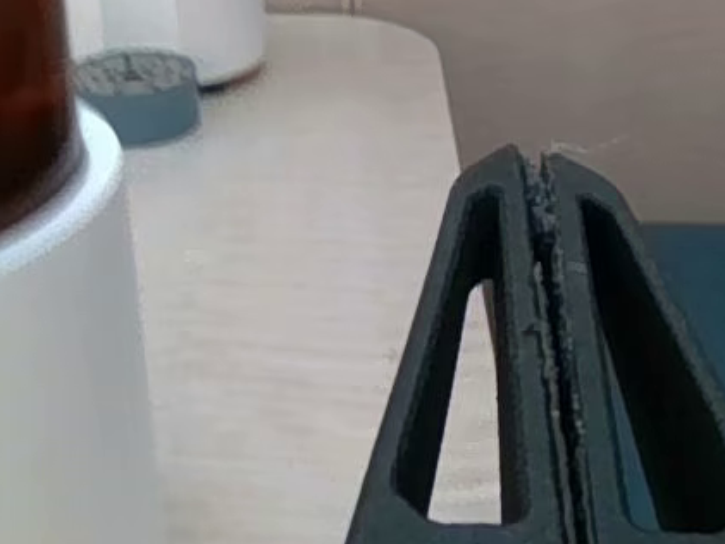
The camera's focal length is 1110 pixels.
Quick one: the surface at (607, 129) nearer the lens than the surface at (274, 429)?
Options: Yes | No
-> No
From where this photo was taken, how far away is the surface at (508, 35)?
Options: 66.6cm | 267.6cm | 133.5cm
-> 133.5cm
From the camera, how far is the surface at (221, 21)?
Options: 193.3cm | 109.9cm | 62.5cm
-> 109.9cm
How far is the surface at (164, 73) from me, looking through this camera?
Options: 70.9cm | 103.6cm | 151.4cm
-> 103.6cm
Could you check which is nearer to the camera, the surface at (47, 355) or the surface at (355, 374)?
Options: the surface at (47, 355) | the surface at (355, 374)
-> the surface at (47, 355)
